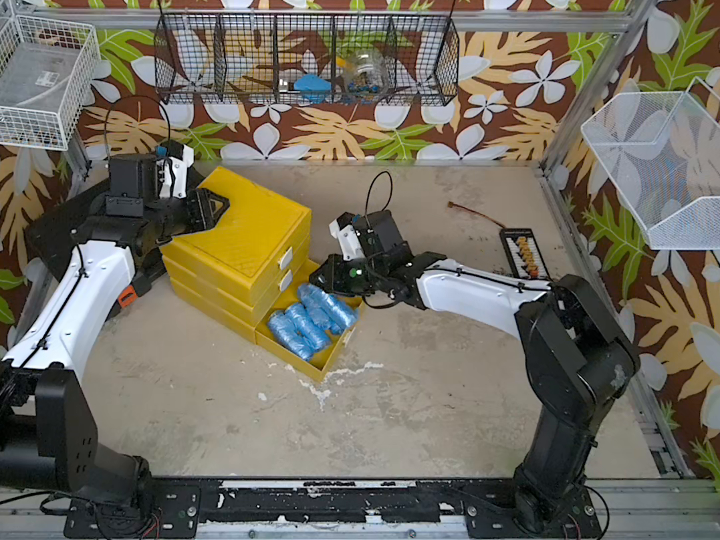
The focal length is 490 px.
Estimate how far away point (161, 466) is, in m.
0.802
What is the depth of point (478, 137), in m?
1.217
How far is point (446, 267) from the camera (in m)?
0.676
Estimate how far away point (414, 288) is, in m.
0.688
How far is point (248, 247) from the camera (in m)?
0.806
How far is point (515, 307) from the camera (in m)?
0.537
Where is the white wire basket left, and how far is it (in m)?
(21, 77), 0.871 m
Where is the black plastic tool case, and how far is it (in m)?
(148, 242), 0.641 m
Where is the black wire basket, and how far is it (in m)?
(247, 48), 0.982 m
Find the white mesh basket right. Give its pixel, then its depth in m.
(652, 144), 0.913 m
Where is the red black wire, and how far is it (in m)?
(450, 204), 1.154 m
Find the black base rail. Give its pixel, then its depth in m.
(396, 508), 0.767 m
